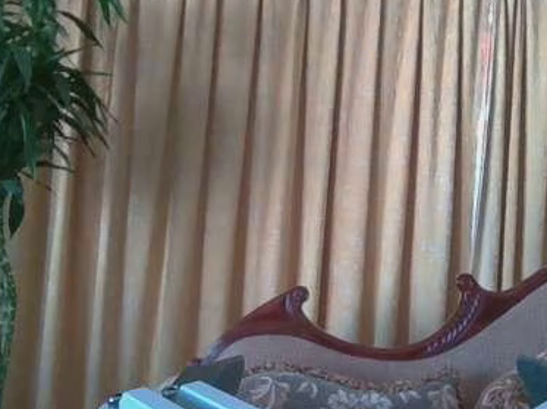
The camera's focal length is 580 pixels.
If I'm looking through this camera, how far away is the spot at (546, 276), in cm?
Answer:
about 185.3 cm
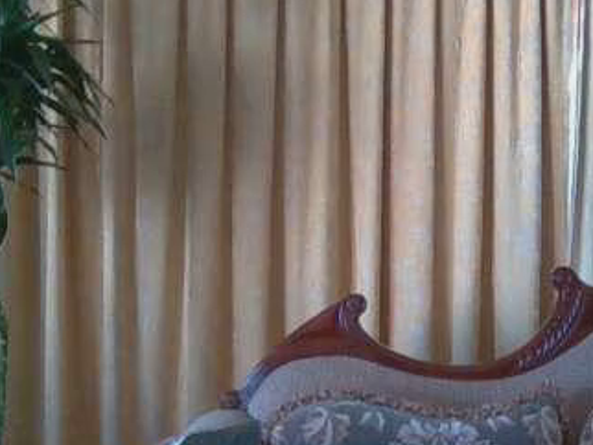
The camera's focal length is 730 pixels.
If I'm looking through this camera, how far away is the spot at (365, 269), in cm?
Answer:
about 243.7 cm
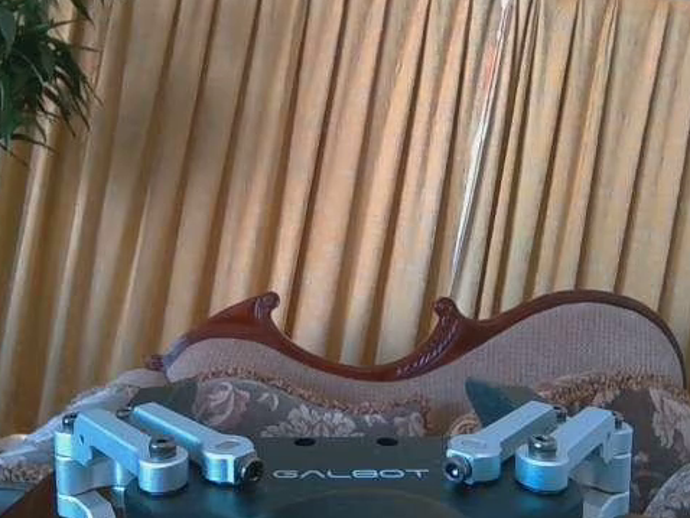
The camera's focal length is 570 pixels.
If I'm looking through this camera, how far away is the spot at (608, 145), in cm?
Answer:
about 247.1 cm
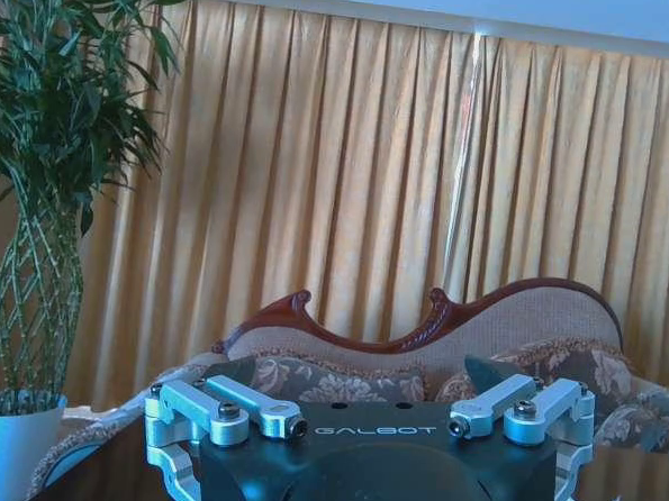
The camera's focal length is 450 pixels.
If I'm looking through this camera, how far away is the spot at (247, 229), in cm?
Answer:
about 239.6 cm
